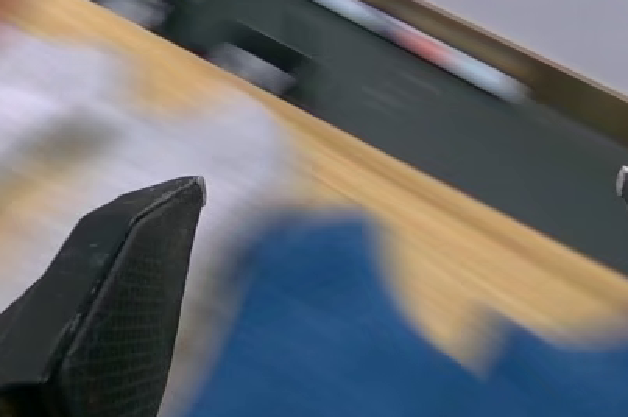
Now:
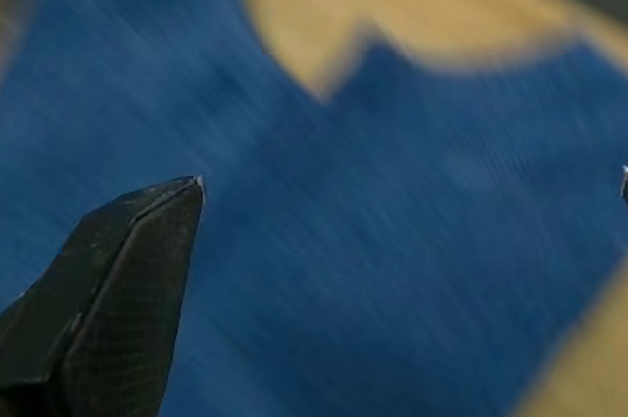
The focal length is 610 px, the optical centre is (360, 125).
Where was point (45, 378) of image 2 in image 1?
on the gripper
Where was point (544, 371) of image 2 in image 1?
out of view
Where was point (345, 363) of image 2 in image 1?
out of view
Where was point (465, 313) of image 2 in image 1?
out of view
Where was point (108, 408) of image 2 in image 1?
on the gripper
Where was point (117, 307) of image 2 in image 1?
on the gripper
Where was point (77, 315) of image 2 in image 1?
on the gripper
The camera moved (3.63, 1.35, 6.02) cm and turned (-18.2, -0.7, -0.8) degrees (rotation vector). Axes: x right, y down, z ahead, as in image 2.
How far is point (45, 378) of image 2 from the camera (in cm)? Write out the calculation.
Same point in image 1: it moves with the camera, so can't triangulate
Depth by eye ≈ 5.6 cm
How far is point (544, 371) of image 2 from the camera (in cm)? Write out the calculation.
Same point in image 1: out of view, so can't triangulate
Depth by eye ≈ 15.4 cm
